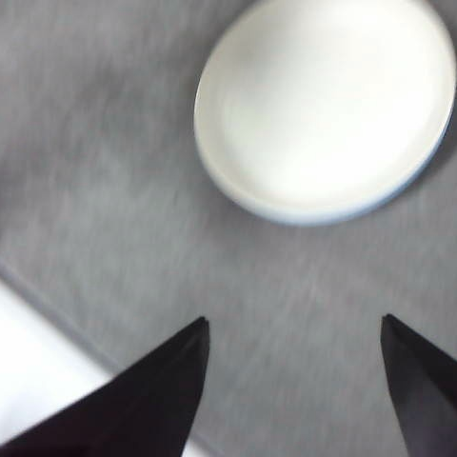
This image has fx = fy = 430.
In this wrist-cam shot, should you move up or down to point straight at the white plate seen at 325,102? Answer in JSON.
=> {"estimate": "up"}
If the gripper were to line up with the white plate seen at 325,102, would it shift left or right? Answer in JSON.
=> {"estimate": "right"}
Tell me whether the jaws would still fall short of the white plate seen at 325,102 once pushed 0.6 meters along their axis. Answer in JSON.
=> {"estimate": false}
